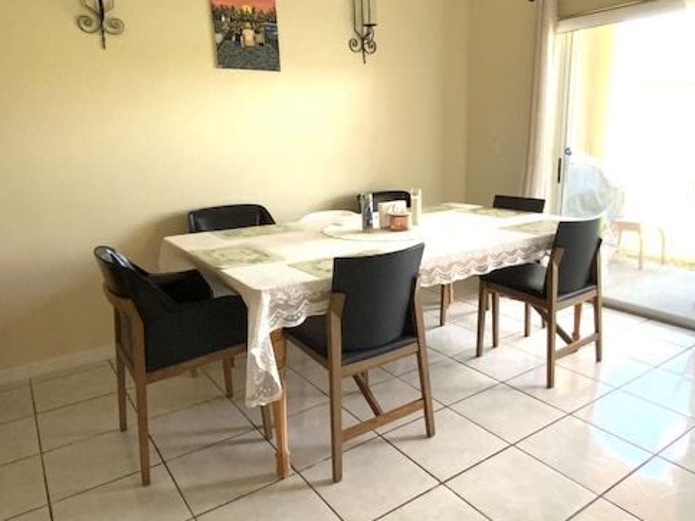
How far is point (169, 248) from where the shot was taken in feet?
8.08

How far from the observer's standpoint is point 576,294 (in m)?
2.51

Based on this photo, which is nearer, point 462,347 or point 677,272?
point 462,347

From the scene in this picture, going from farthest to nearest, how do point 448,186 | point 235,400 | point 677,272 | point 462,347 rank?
point 448,186, point 677,272, point 462,347, point 235,400

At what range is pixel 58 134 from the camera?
2.71m

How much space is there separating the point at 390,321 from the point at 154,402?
1310mm

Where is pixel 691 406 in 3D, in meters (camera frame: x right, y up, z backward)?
(1.56, -0.66, -2.21)

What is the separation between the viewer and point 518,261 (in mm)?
2417

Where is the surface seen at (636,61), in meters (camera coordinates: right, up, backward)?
(1.97, 1.36, -3.30)

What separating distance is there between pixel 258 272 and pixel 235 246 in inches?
18.8

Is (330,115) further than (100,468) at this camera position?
Yes

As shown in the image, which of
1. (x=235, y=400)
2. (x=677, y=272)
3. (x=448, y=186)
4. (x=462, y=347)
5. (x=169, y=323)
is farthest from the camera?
(x=448, y=186)

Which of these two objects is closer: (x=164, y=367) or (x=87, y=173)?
(x=164, y=367)

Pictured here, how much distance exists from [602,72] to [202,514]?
3626mm

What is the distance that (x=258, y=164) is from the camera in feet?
10.9

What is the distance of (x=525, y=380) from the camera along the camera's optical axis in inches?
99.9

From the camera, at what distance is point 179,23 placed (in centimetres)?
290

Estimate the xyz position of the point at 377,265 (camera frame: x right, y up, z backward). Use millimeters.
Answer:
(108, -17, -1763)

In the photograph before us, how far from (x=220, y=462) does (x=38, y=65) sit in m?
2.10

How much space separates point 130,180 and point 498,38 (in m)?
2.81

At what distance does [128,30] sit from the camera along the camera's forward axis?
2784mm

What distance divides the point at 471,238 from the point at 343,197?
4.92 ft

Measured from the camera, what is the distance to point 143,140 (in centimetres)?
292
